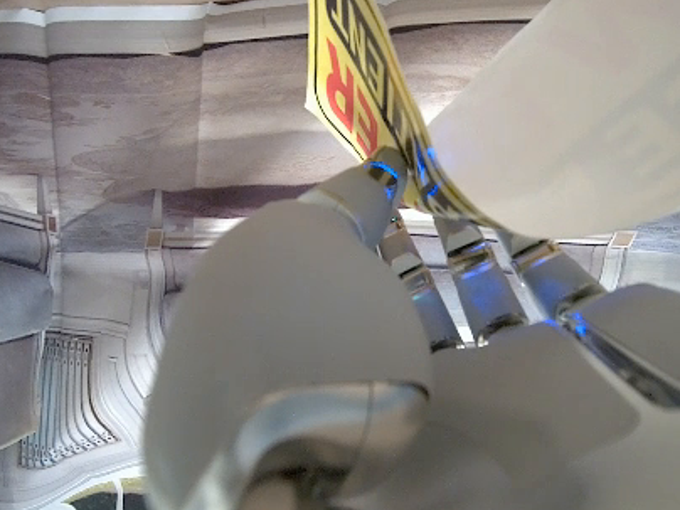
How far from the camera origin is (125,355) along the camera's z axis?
0.527 meters

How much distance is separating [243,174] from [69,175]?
277 mm

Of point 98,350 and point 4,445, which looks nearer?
point 98,350

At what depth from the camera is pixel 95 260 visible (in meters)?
0.555

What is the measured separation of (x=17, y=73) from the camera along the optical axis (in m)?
0.551

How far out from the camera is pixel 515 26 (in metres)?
0.399

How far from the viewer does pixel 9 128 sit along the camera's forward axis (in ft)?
1.833

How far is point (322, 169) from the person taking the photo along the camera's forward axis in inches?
17.62

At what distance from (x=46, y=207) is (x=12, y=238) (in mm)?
60

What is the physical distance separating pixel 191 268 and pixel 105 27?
315mm

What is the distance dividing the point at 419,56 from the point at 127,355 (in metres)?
0.509

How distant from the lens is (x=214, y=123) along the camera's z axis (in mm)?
483

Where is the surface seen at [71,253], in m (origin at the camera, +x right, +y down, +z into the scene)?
(-0.375, -0.002, 0.573)

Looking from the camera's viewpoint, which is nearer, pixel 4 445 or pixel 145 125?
pixel 145 125

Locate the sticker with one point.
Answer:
(364, 79)

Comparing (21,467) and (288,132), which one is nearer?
(288,132)

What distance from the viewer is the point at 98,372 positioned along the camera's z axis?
54.3 cm

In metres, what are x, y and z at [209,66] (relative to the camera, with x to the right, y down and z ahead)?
(-0.160, -0.218, 0.490)
